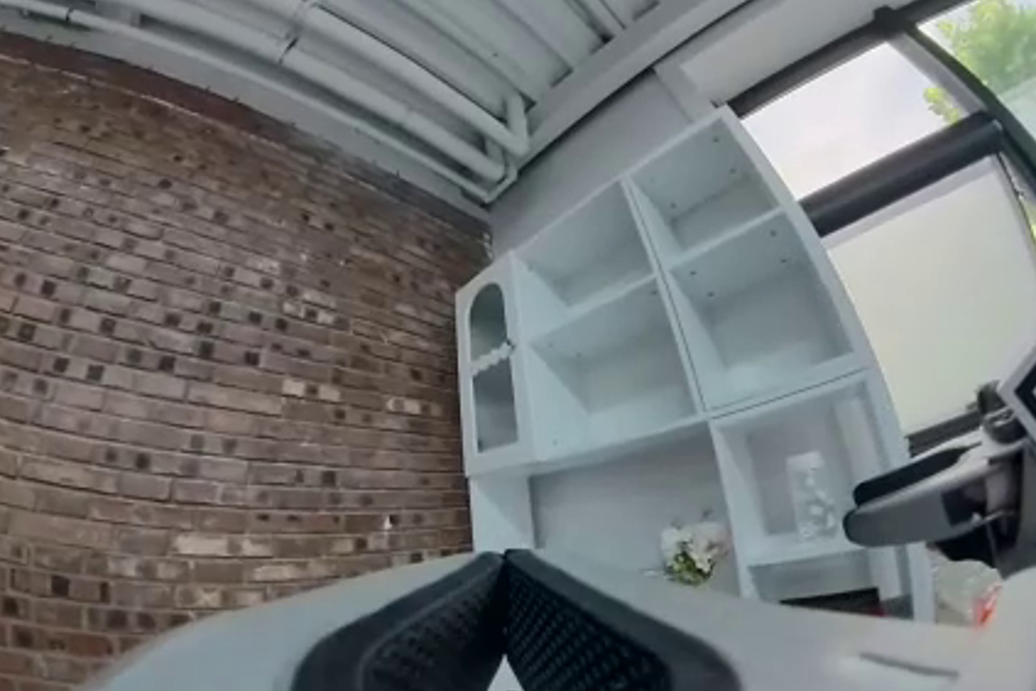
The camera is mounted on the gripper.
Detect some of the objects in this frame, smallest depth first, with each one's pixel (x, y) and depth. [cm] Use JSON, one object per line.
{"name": "white flower", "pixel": [709, 537], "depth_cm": 57.8}
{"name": "white shelf unit", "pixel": [657, 356], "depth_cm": 97.4}

